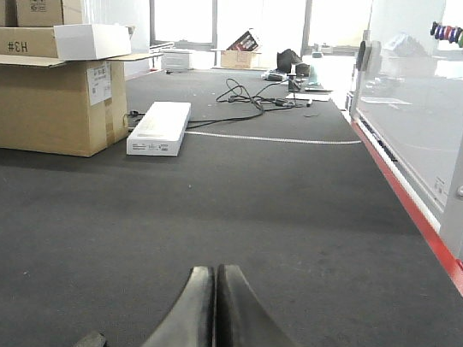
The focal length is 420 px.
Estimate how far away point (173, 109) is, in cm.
148.4
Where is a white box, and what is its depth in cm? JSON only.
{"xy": [80, 42], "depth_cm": 100.7}
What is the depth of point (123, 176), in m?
0.991
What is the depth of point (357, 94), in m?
1.799
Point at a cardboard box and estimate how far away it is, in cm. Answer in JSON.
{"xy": [52, 14], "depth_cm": 132.7}
